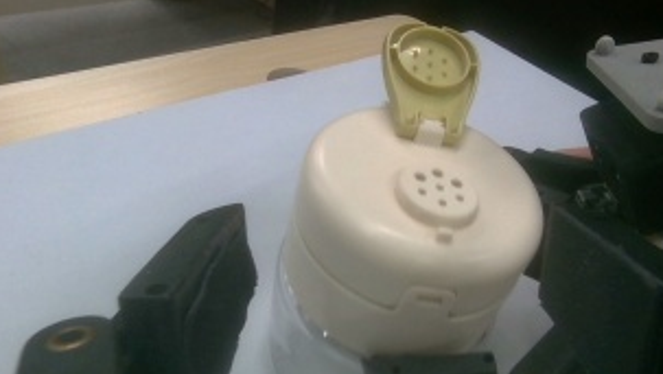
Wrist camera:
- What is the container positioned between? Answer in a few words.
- The black gripper fingers
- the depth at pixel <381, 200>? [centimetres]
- Close to 13.2 cm.
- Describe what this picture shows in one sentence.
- A clear container with a cream top and an open yellow-green flip lid stands between black gripper fingers, with a white surface and a light wooden edge behind it.
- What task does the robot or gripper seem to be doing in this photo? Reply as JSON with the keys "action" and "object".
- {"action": "reaching for or grasping", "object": "container"}
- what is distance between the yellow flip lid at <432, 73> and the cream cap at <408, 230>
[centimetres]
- That's roughly 6.3 cm.
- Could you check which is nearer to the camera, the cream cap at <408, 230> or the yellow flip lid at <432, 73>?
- The closer one is the cream cap.
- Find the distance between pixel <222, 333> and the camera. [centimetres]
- It's about 8.2 cm away.
